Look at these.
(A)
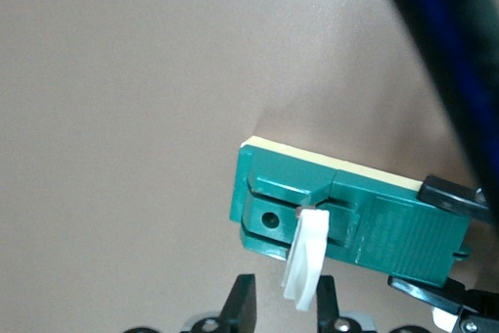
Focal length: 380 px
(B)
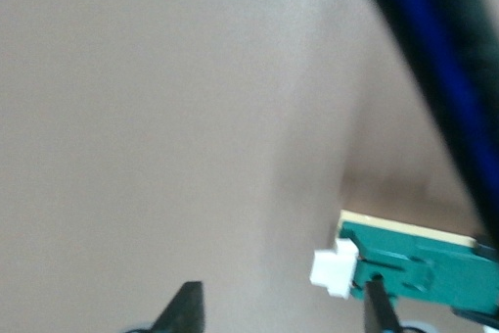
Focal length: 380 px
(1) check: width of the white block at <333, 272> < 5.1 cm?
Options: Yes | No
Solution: Yes
